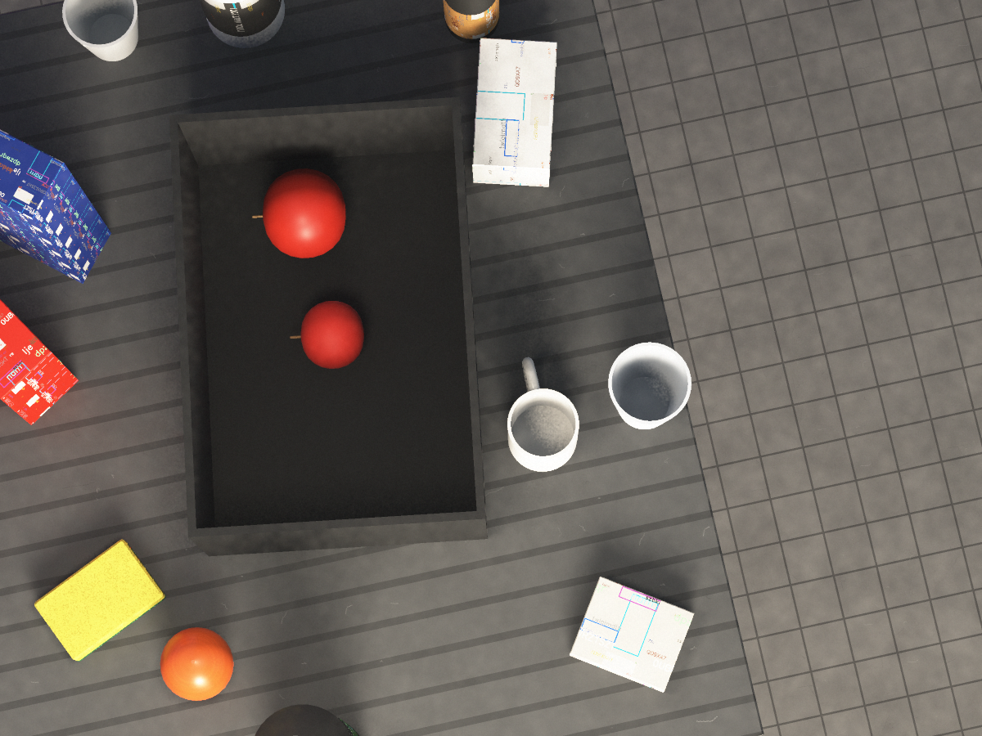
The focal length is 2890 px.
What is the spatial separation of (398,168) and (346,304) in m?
0.152

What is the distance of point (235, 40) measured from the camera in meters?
2.745

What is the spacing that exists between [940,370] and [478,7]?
3.544 feet

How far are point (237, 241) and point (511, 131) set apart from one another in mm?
283

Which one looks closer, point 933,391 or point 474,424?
point 474,424

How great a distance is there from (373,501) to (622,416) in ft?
0.808

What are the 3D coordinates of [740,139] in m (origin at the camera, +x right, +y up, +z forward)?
(0.308, 0.282, 3.568)

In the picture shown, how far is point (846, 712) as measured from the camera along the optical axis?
3.453 m

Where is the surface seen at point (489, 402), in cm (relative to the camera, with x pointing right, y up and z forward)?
(-0.1, -3.3, 271.1)

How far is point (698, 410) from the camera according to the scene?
138.32 inches

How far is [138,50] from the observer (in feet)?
9.088

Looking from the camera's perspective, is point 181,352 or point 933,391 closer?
point 181,352

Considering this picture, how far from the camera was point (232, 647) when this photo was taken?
8.781 feet

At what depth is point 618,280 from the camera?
272.9cm

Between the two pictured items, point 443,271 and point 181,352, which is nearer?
point 181,352

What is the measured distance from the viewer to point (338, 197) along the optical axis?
267.8 centimetres

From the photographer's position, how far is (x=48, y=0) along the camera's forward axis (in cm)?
360.5
